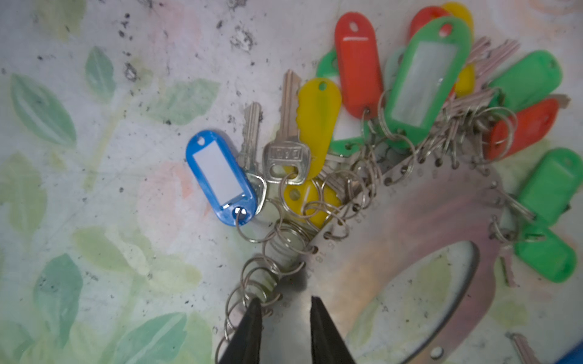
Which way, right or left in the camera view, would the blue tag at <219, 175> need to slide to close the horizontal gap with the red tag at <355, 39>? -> Right
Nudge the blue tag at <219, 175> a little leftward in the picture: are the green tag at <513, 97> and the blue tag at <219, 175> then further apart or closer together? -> Further apart
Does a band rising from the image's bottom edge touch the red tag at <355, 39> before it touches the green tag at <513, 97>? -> No
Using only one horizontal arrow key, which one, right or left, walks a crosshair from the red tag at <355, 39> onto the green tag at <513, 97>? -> Right
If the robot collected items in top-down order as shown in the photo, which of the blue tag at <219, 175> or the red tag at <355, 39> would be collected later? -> The blue tag
